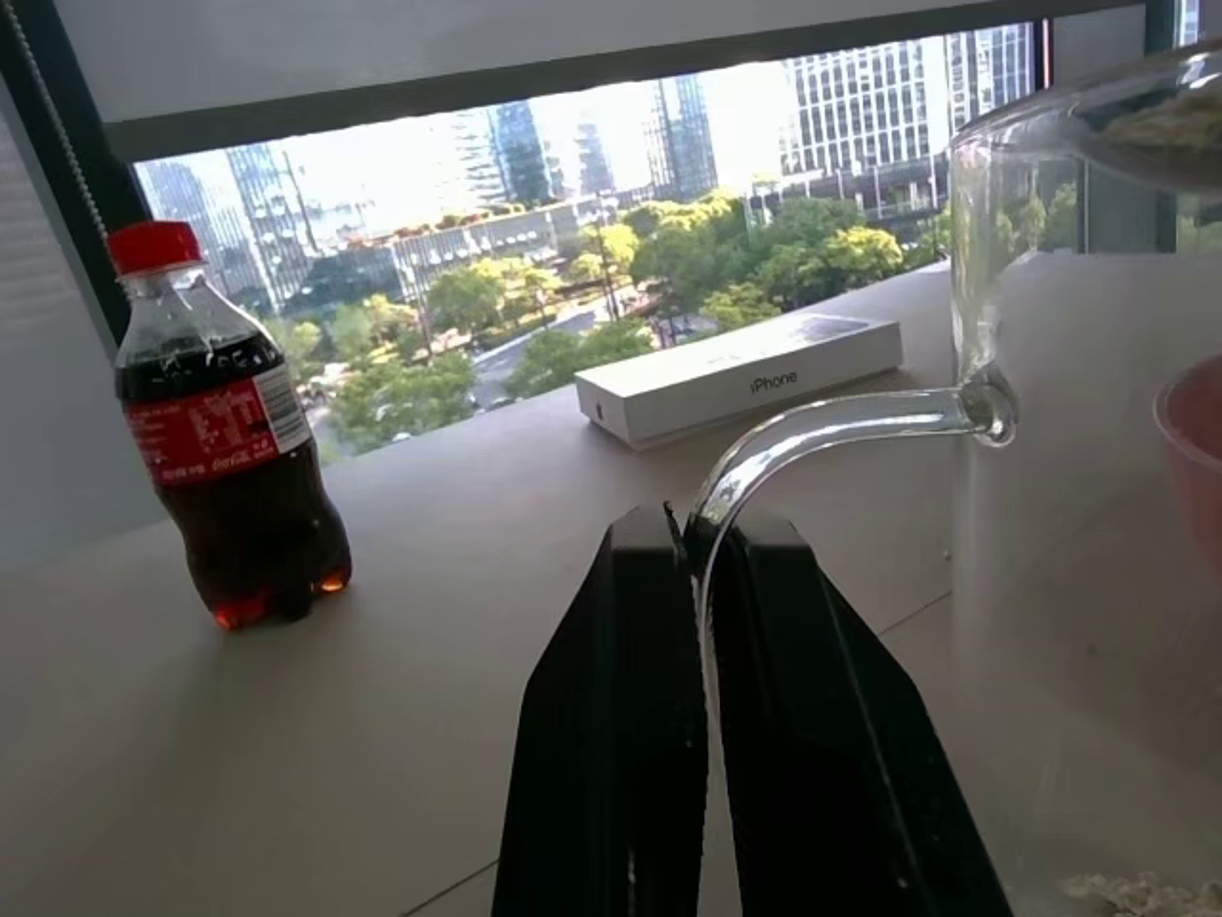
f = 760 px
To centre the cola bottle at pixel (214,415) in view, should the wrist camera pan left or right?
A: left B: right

A

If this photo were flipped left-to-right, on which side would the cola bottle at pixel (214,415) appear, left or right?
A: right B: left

A

